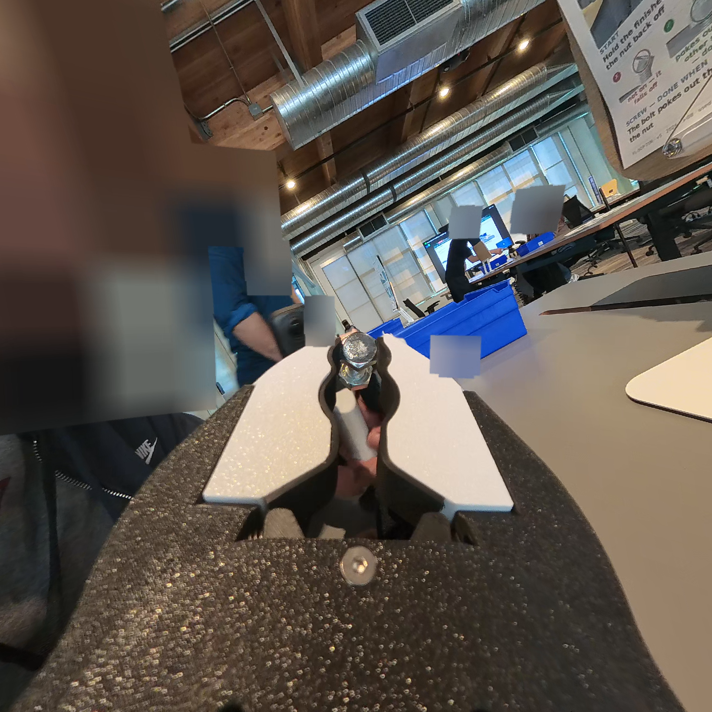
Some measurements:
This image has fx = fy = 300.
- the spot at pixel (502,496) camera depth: 0.07 metres
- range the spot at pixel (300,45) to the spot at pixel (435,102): 2.85 metres
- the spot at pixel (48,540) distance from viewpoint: 0.21 metres
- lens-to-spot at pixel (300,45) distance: 2.46 metres
